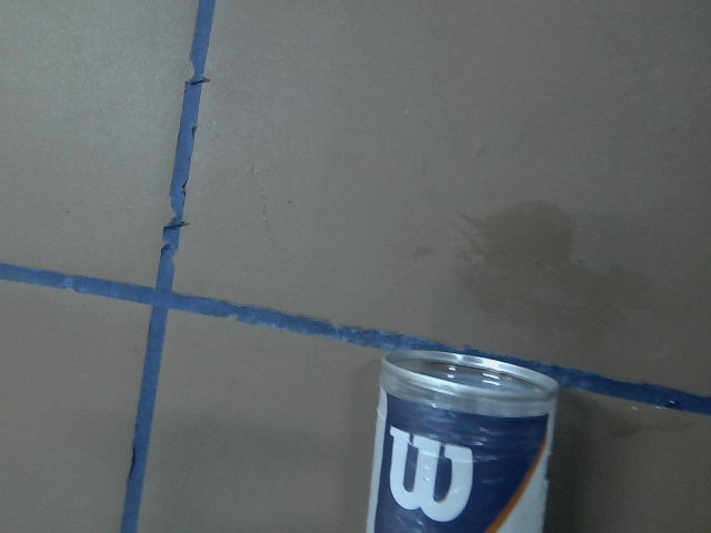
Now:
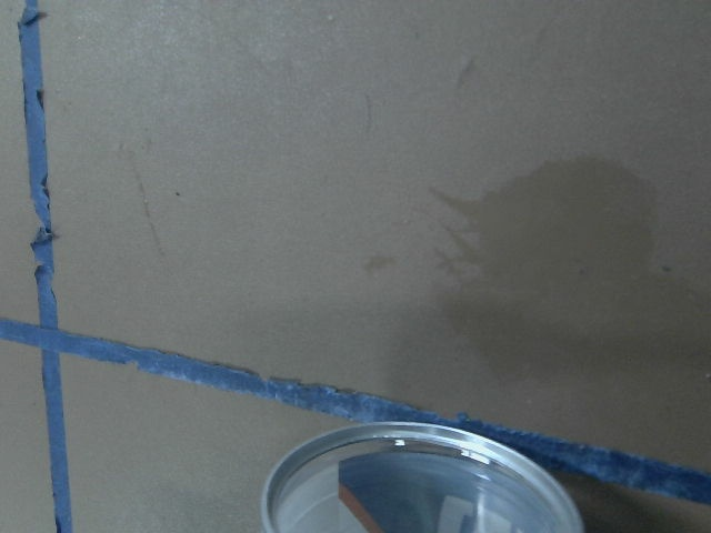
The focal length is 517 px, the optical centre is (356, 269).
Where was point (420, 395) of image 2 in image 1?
[441, 334]
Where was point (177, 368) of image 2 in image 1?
[269, 319]
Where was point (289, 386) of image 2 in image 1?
[353, 330]
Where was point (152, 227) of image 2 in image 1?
[266, 222]
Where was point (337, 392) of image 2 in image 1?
[386, 333]
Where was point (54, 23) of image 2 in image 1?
[214, 87]
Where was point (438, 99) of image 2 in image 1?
[465, 162]
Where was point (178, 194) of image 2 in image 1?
[290, 202]
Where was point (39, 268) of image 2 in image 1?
[165, 245]
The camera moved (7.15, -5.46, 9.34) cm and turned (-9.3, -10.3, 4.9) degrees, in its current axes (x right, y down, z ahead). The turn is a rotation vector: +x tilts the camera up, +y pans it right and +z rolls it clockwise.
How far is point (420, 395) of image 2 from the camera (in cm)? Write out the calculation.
In image 1: (441, 334)
Lens distortion: small
Without the rotation = (441, 334) rotated by (9.3, 10.3, -4.9) degrees = (542, 239)
Disparity in y = 239 - 395 = -156 px
Pixels from centre = 239 - 269 = -30 px
Depth = (focal length · move down - pixels from centre · move ahead) / disparity = (517 · (-5.46) - (-30) · 9.34) / (-156) = (-2822.82 - (-280.2)) / (-156) = -2542.62 / (-156) = 16.3 cm
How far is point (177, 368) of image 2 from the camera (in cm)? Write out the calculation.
In image 1: (269, 319)
Lens distortion: small
Without the rotation = (269, 319) rotated by (9.3, 10.3, -4.9) degrees = (364, 238)
Disparity in x = 364 - 177 = 187 px
Pixels from centre = 364 - 356 = 8 px
Depth = (focal length · move right - pixels from centre · move ahead) / disparity = (517 · 7.15 - 8 · 9.34) / 187 = (3696.55 - 74.72) / 187 = 3621.83 / 187 = 19.4 cm
